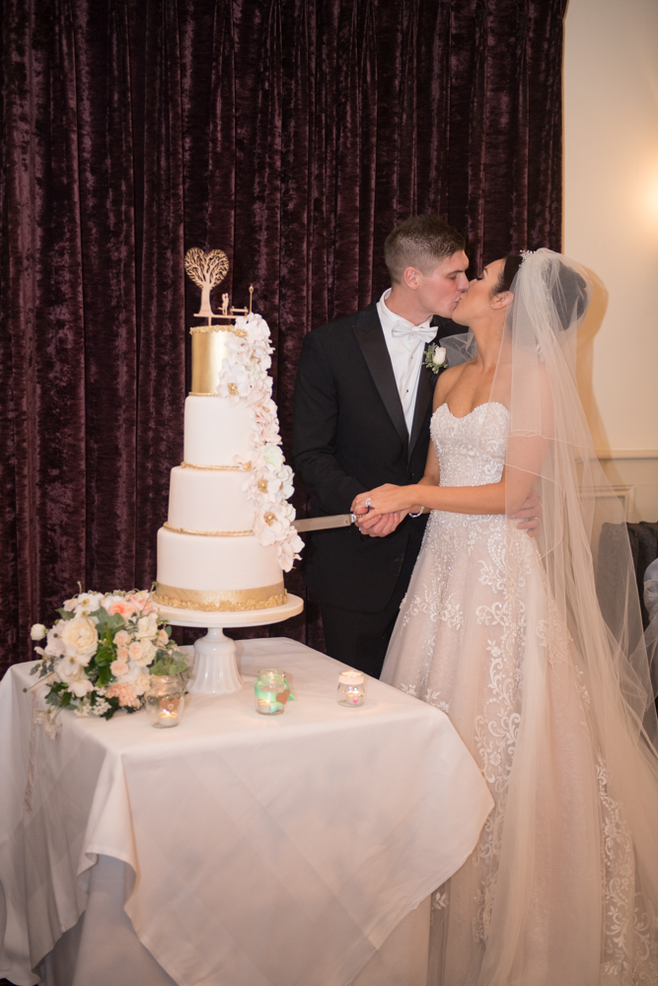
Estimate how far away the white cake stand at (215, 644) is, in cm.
194.0
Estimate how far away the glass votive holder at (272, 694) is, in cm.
176.5
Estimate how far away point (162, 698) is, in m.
1.669
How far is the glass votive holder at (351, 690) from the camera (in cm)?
184.3
